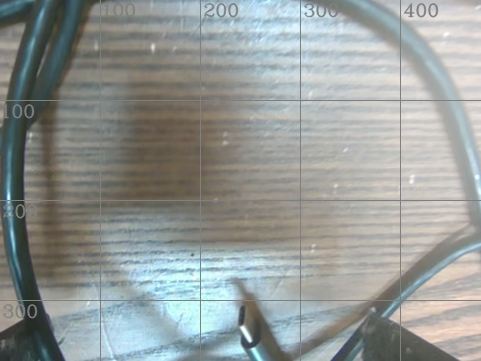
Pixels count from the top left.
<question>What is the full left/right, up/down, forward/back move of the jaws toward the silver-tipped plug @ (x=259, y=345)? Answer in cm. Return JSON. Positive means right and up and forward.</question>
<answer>{"right_cm": 1.6, "up_cm": -1.8, "forward_cm": 1.3}</answer>
